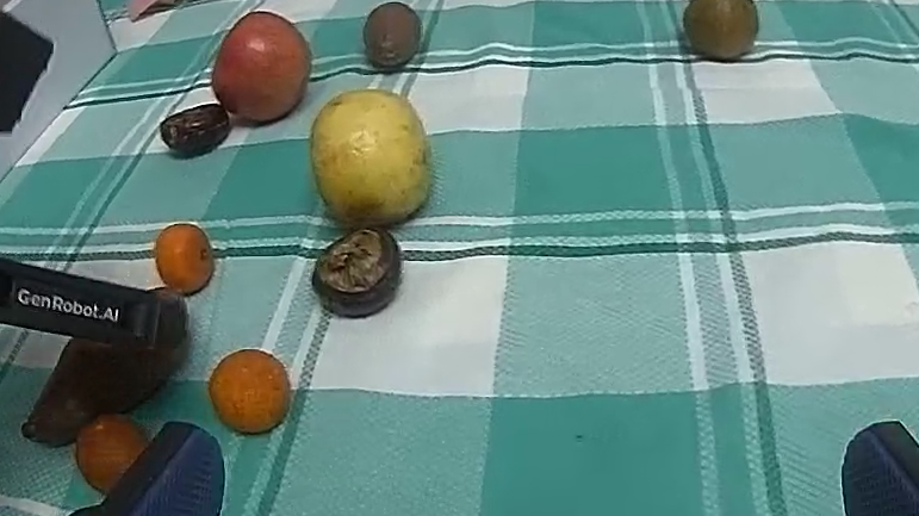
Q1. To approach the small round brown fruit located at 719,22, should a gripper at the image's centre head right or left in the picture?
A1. right

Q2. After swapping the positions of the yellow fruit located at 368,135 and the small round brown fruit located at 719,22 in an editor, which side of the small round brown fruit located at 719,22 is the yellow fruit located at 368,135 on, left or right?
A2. right

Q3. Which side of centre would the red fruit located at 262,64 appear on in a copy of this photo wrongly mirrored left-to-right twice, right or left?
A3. left

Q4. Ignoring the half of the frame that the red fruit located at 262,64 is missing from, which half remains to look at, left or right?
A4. left

